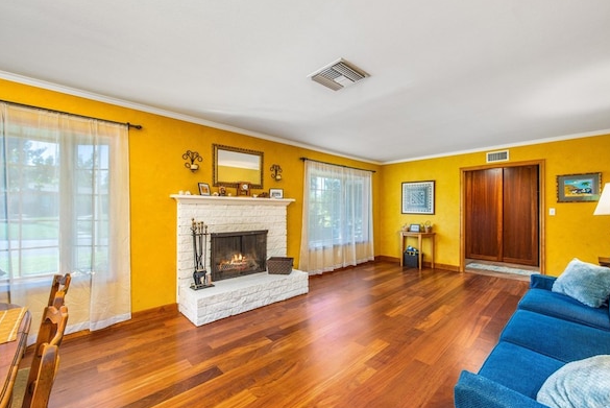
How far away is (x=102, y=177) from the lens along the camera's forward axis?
9.29 feet

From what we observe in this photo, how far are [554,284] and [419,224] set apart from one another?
3.23 metres

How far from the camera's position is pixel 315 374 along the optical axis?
200 cm

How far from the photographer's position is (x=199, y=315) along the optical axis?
2847mm

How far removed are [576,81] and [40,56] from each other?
4488 millimetres

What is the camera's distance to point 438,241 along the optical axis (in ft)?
17.9

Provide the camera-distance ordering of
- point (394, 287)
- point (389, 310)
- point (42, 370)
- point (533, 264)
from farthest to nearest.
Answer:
point (533, 264) → point (394, 287) → point (389, 310) → point (42, 370)

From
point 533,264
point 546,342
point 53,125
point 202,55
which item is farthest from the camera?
point 533,264

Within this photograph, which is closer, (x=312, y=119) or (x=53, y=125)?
(x=53, y=125)

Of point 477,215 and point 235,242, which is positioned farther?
point 477,215

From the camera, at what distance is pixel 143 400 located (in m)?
1.77

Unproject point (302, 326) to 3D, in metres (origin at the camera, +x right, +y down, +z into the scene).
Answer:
(-0.02, 1.31, 2.80)

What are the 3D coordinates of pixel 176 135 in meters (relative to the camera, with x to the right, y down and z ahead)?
(-1.58, -0.85, 3.35)

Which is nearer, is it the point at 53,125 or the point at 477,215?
the point at 53,125

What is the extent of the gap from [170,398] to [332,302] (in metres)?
2.14

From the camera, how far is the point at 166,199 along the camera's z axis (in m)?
3.25

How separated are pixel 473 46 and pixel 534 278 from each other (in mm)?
2390

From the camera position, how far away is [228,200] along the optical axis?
3.65 meters

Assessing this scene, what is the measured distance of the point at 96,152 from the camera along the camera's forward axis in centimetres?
280

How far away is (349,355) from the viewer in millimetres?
2246

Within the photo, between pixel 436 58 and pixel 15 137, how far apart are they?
11.8 ft

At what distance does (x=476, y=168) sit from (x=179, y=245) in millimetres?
5204

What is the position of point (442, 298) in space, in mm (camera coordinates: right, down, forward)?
(1921, 1323, 3569)
